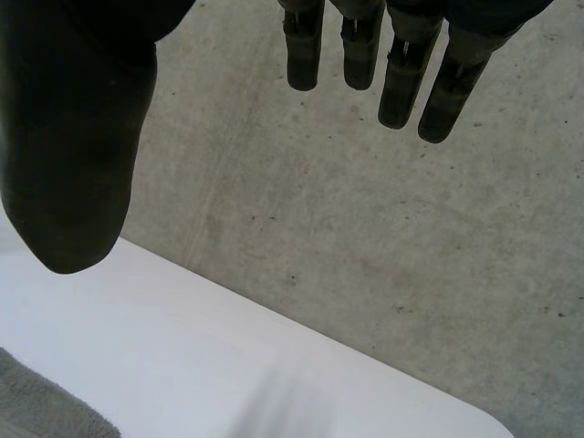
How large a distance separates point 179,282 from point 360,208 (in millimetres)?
361

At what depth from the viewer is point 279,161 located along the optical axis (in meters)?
0.662

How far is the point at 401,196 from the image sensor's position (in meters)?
0.618

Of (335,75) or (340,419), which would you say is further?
(335,75)

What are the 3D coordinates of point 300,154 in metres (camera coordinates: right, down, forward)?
(0.022, -0.111, 0.651)

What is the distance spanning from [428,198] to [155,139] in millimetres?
529

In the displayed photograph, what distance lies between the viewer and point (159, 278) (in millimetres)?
657

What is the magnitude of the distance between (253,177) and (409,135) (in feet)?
0.940

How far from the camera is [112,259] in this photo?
66.0 cm

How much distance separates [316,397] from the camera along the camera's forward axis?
0.497 meters

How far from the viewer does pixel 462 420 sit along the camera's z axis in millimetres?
570

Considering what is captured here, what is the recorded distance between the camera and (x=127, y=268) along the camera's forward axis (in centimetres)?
65.1

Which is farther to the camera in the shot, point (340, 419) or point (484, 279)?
point (484, 279)

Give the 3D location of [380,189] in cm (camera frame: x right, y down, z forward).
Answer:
(16.0, -4.6, 62.5)

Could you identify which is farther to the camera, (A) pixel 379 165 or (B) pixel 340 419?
(A) pixel 379 165

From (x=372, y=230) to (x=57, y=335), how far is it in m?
0.495

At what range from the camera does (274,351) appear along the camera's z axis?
22.64 inches

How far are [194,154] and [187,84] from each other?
5.28 inches

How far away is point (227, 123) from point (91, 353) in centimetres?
43.7

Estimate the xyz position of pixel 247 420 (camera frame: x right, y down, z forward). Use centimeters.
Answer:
(-4.9, 24.3, 42.5)

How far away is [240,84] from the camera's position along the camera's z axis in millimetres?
663
